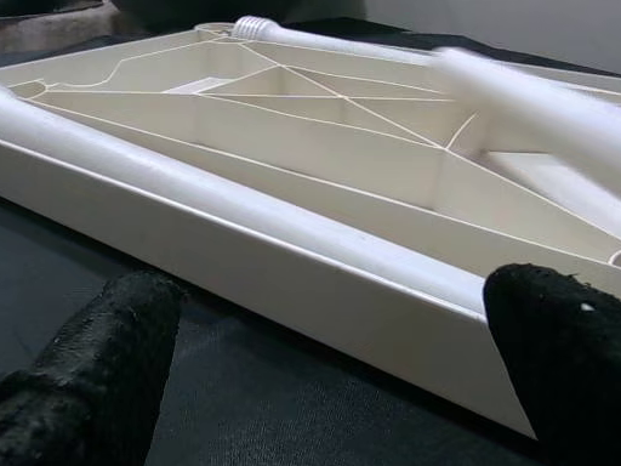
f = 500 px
Question: Can you tell how far point (605,365) is from the camera (mm)?
Answer: 65 mm.

Question: what depth is point (289,439) at
Report lengths in mm.
Answer: 143 mm.

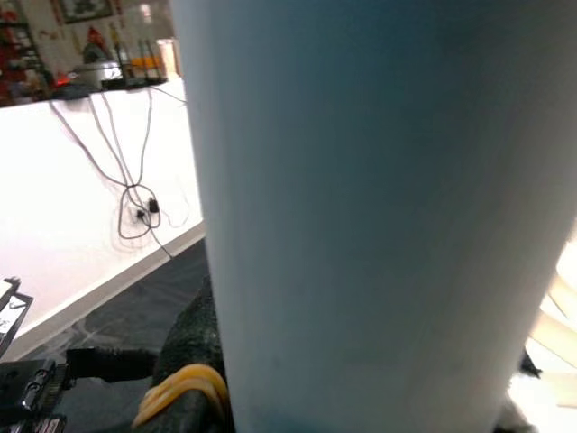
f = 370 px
Question: Can you tell how far point (478,317) is from the camera (mm)?
Answer: 54 mm.

Question: what depth is point (539,402) at
Report lengths in mm.
Answer: 65 mm.

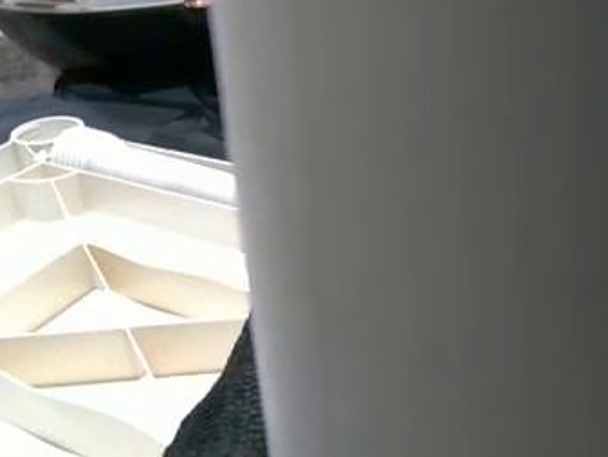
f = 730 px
Question: Can you tell how far point (309,270) is from the camera (mm)?
Answer: 57 mm.

Question: what depth is point (269,0) at
Report lengths in mm.
Answer: 51 mm.

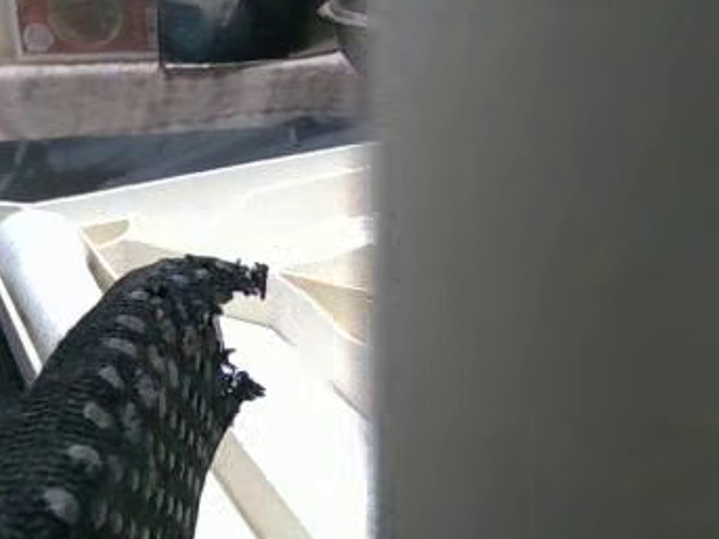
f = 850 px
Question: Can you tell how far point (66,101) is from the camera (mm)?
Answer: 1067 mm.

Question: what depth is point (74,103) at
Report lengths in mm.
Answer: 1069 mm.

